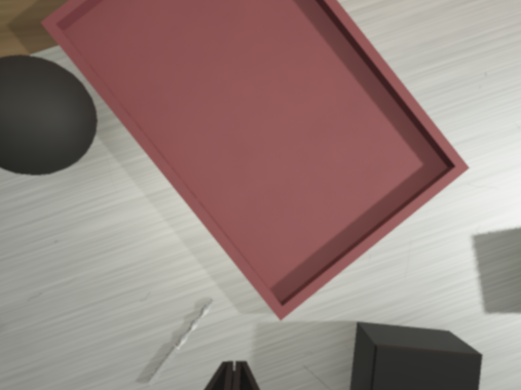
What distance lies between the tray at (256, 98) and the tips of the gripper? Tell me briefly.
11.7 cm from the fingertips.

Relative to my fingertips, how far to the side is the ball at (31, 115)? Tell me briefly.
Around 7.3 cm to the left.

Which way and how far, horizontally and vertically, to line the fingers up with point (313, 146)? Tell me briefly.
3.4 cm to the right and 6.0 cm up, roughly.

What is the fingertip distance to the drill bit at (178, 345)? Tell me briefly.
About 6.2 cm straight-line.

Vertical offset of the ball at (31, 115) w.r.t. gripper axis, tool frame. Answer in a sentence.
The ball at (31, 115) is 7.9 cm up.

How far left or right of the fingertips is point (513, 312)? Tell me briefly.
Best guess: 13.1 cm to the right.

